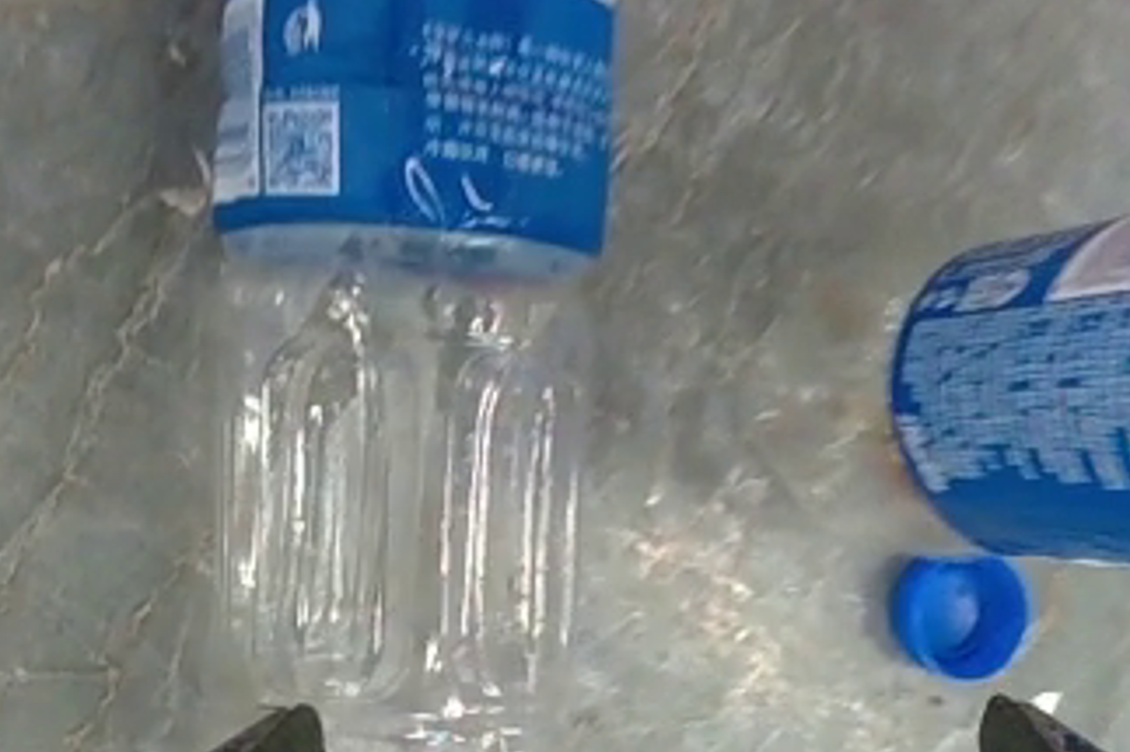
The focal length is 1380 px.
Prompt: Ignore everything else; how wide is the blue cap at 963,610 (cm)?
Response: 3.4 centimetres or so.

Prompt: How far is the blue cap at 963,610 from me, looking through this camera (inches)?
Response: It's 12.6 inches away.

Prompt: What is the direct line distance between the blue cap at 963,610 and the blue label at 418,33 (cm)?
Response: Estimated: 18.0 centimetres.

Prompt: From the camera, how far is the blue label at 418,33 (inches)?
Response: About 8.2 inches from the camera.

